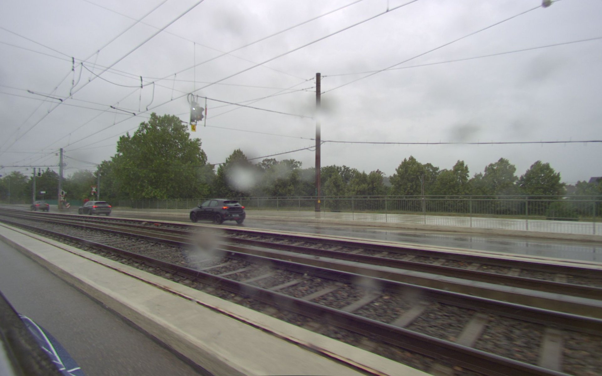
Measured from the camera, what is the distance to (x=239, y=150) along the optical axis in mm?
66022

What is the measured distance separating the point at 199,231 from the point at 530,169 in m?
77.7

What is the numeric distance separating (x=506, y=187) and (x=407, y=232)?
6152 centimetres

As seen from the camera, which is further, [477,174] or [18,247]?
[477,174]

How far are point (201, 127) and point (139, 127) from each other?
124ft

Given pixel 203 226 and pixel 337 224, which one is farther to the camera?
pixel 337 224

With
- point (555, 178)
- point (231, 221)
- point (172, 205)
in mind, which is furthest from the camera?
point (555, 178)

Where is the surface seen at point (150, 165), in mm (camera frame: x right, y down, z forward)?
(-21945, -3157, 47240)

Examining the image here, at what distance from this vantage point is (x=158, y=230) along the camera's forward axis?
42.6ft

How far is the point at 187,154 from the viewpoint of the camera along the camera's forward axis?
158 feet

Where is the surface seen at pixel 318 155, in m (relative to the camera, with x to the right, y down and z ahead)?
(1.83, -2.49, 25.75)

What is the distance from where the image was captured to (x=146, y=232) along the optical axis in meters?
13.2

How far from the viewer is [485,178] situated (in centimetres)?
6739

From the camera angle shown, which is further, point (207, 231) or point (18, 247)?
point (207, 231)

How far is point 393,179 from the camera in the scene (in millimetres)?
68646

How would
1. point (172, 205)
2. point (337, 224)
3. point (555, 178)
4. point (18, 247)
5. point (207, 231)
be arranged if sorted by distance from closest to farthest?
point (18, 247) → point (207, 231) → point (337, 224) → point (172, 205) → point (555, 178)

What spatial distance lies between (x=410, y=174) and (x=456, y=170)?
11.1 m

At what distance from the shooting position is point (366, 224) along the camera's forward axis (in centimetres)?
1704

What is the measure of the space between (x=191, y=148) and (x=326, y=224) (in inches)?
1406

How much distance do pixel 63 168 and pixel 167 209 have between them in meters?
26.5

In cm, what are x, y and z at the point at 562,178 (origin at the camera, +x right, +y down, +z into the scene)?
(5349, -173, 6293)

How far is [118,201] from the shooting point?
2513 inches

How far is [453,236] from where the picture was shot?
558 inches
